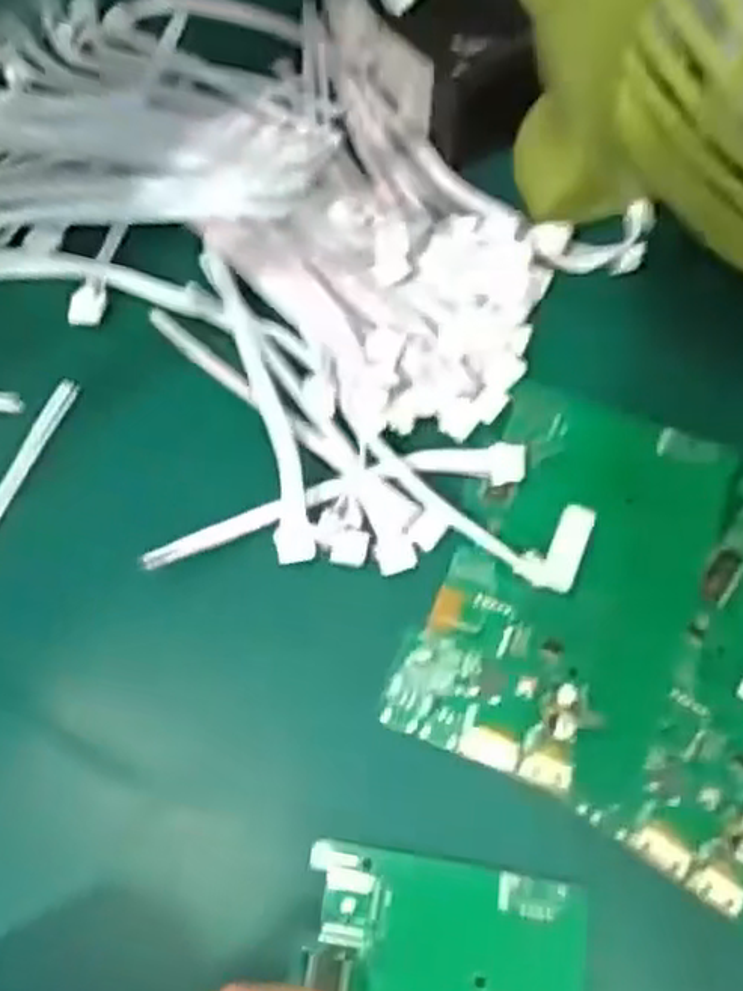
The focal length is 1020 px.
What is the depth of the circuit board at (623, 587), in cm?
33.3
